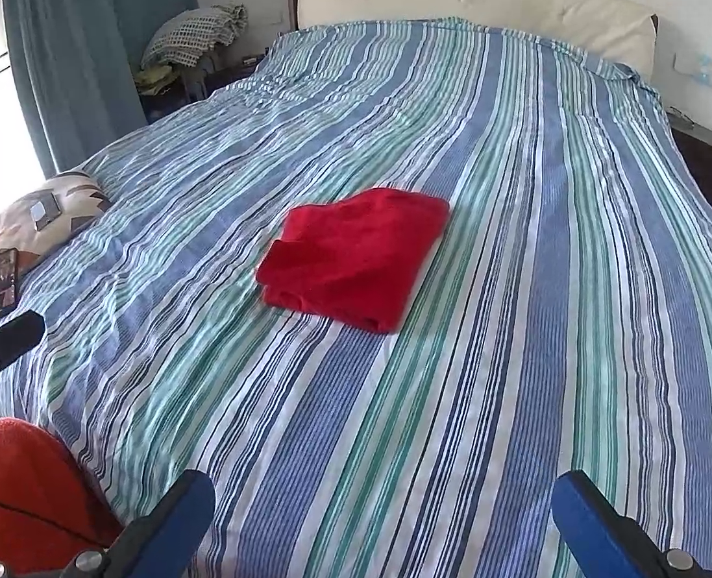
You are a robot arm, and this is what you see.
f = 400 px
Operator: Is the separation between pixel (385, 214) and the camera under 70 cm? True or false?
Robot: True.
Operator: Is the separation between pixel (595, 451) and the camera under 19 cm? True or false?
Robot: False.
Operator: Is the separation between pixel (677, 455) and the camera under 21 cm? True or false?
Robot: False.
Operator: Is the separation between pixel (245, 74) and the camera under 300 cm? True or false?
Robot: True.
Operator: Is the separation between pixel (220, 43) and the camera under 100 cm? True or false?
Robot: False.
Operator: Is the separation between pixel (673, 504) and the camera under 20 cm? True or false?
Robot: False.
